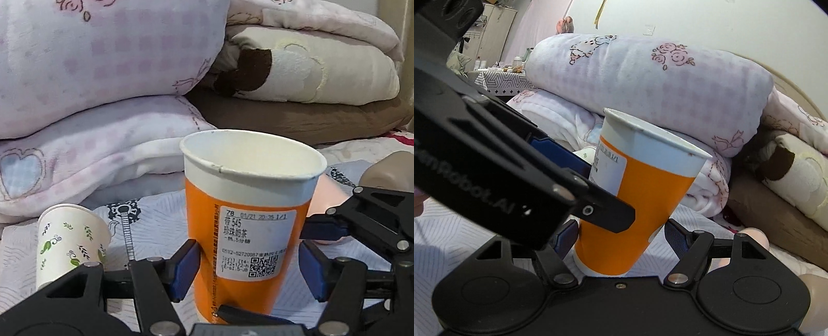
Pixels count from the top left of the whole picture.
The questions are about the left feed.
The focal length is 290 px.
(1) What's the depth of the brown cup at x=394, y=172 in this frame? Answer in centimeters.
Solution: It's 29.9cm away.
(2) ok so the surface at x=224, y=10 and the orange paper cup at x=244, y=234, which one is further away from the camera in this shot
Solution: That's the surface at x=224, y=10.
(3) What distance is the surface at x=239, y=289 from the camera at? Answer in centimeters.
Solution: About 14.8cm.
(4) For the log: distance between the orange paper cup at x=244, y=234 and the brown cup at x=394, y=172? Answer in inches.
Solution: Estimated: 10.6in.
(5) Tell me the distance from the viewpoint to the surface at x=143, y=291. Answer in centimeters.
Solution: Roughly 7.9cm.
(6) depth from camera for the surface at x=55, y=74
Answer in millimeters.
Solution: About 265mm from the camera.
